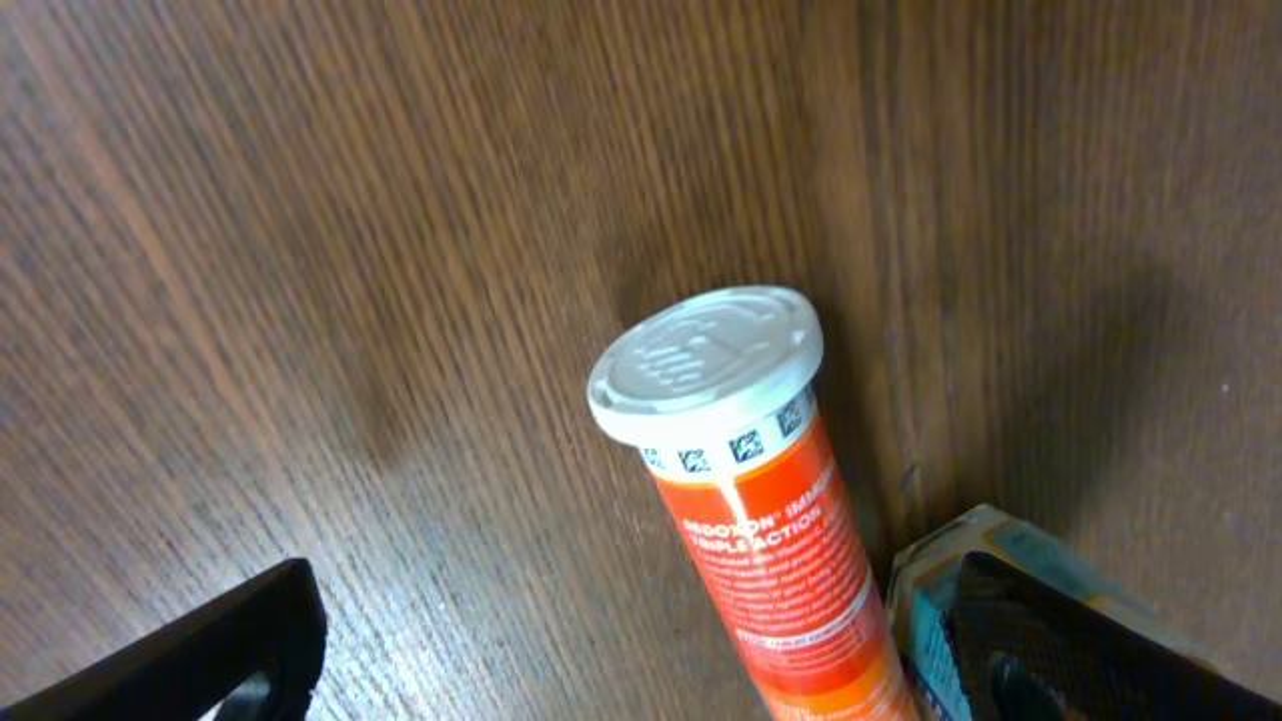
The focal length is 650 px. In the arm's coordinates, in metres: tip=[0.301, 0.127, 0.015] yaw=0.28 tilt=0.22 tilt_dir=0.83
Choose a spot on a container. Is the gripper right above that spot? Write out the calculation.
Container: pixel (702, 397)
Spot straight below the gripper: (610, 495)
Error right in the image ≈ 0.009 m
Error up in the image ≈ 0.031 m
Image right, in the arm's axes = (cos(yaw), sin(yaw)) = (cos(0.28), sin(0.28)) = (0.961, 0.276)
Image up, in the arm's axes = (-sin(yaw), cos(yaw)) = (-0.276, 0.961)
Move = error right × image right + error up × image up = 0.009 × (0.961, 0.276) + 0.031 × (-0.276, 0.961) = (0.000, 0.032) m
Goal = tip + move = (0.301, 0.127) + (0.000, 0.032) = (0.301, 0.159) m
Length of the move = √(0.000² + 0.032²) = 0.032 m
Lined up (within 0.02 m)? 0.032 ≥ 0.02, so no
